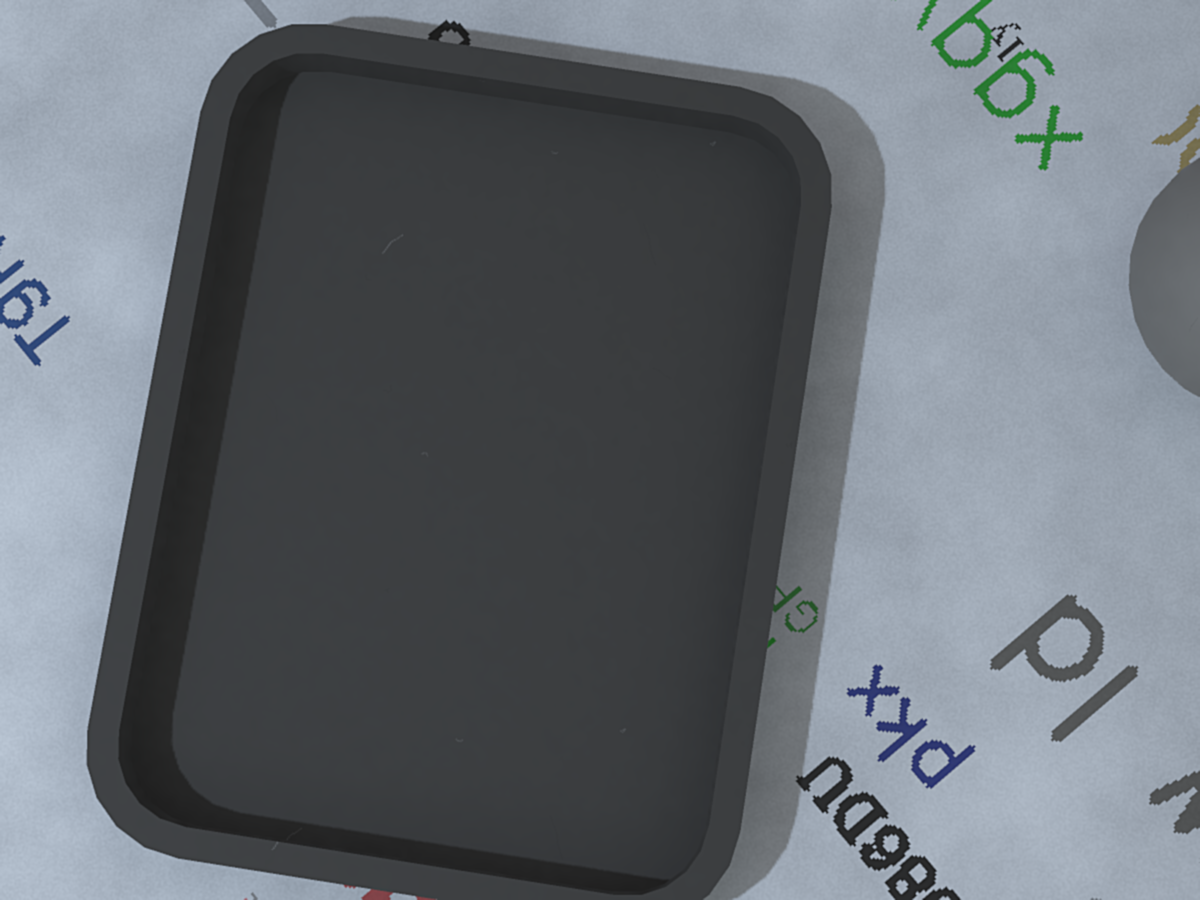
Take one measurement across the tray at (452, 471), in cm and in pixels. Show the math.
Real size ≈ 15.7 cm
Edges: (143, 425), (785, 522)
Size in the image = √((785 - 143)² + (522 - 425)²) = 649 px
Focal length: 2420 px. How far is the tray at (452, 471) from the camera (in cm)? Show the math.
Distance from the camera = focal length · real size / size in the image = 2420 · 15.7 / 649 = 58.5 cm
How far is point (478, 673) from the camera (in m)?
0.59
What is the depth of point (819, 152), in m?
0.60
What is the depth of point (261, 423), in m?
0.60
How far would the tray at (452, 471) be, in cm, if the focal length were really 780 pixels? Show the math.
Distance from the camera = focal length · real size / size in the image = 780 · 15.7 / 649 = 18.9 cm
